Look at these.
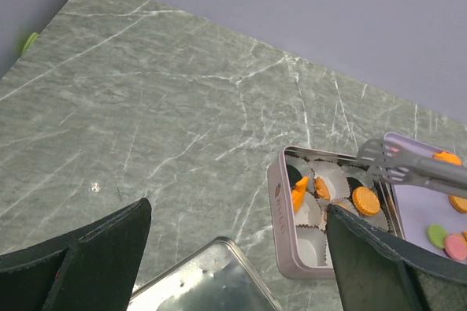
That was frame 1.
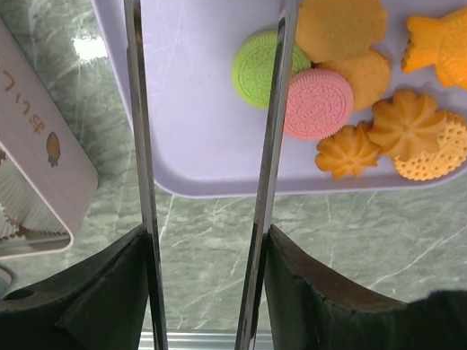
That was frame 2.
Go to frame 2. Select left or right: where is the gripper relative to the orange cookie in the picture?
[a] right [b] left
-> b
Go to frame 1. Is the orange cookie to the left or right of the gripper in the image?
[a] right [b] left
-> a
